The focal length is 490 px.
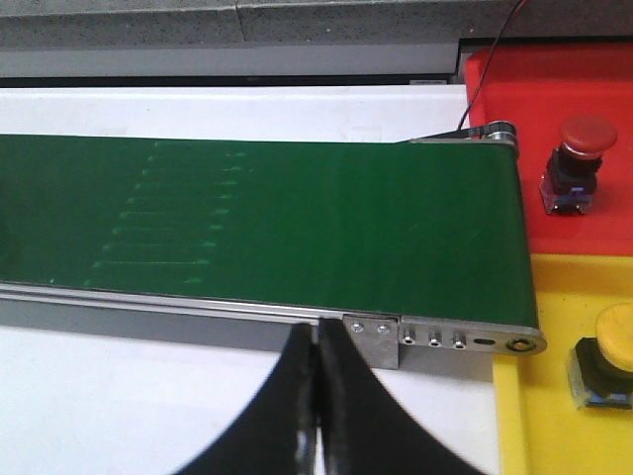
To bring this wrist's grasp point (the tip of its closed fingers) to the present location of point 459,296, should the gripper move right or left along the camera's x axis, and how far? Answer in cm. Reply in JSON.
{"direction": "right", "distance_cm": 8.3}

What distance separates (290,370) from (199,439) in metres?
0.271

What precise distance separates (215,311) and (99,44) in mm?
387

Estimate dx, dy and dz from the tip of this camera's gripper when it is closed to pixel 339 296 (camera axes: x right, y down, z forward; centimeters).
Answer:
(1.3, 1.1, 18.1)

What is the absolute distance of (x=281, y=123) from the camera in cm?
51.9

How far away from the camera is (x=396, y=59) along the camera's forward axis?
0.518 metres

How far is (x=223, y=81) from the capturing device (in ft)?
1.888

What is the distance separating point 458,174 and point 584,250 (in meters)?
0.101

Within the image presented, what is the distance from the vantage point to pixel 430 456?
63 millimetres

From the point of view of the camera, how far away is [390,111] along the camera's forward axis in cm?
51.1

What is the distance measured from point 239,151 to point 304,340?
1.007 feet

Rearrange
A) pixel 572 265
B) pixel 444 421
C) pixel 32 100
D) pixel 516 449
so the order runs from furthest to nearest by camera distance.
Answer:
pixel 32 100
pixel 572 265
pixel 444 421
pixel 516 449

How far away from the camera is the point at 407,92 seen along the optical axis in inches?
20.73

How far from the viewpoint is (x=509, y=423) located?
0.915 feet

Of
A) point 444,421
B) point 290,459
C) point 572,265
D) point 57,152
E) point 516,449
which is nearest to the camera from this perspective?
point 290,459

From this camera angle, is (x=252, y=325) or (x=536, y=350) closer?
(x=536, y=350)

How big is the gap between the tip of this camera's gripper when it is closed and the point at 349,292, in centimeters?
18.4

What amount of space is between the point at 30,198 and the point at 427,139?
0.315 meters

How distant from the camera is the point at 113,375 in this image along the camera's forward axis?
36.0 centimetres

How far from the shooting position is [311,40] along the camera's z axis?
50.3 cm

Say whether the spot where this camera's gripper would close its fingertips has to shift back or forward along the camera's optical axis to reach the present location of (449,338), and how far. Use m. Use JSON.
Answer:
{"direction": "forward", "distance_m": 0.165}

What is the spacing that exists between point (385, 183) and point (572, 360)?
16.5 centimetres

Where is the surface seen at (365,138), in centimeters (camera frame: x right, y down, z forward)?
(5.2, -8.8, 48.9)

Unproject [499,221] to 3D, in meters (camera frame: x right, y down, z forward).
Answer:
(0.122, -0.003, 0.319)

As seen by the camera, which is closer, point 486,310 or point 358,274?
point 486,310

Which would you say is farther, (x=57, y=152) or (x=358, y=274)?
(x=57, y=152)

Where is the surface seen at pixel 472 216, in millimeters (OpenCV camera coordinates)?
(105, -6, 325)
